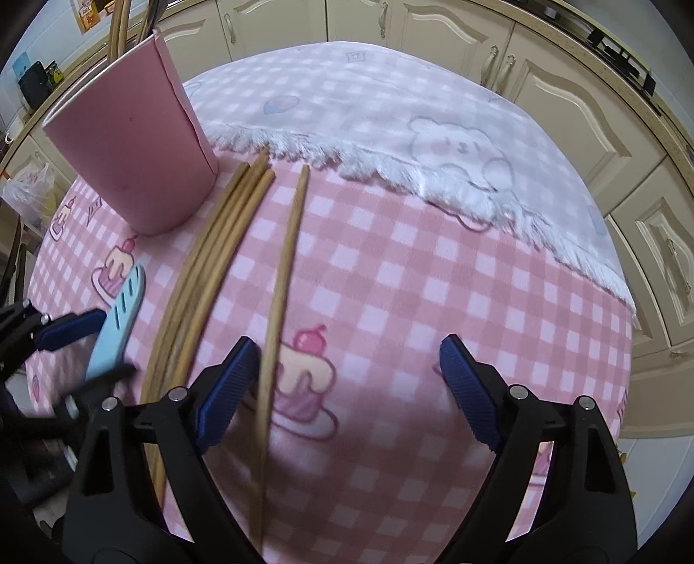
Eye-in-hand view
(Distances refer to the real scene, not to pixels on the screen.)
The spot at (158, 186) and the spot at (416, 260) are 0.147 m apart.
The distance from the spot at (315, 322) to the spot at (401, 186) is 0.090 m.
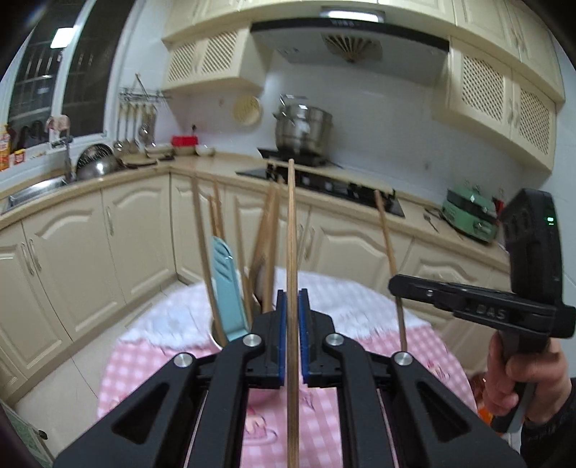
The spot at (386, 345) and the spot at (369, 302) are 0.112 m apart.
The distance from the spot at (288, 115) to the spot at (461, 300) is 1.035 m.
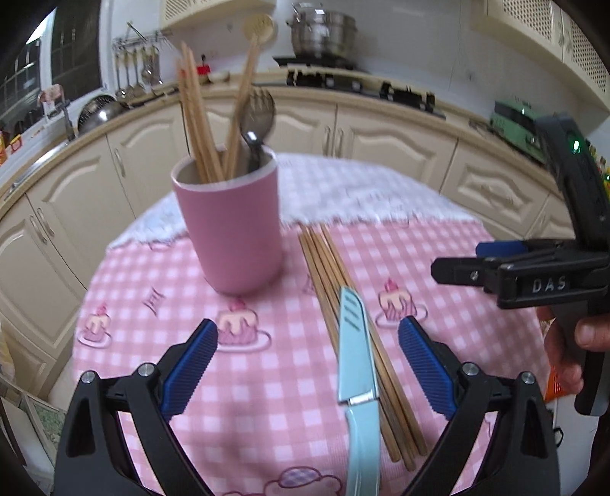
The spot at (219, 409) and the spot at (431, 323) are 0.195 m apart.
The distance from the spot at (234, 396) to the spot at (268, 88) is 0.919 m.
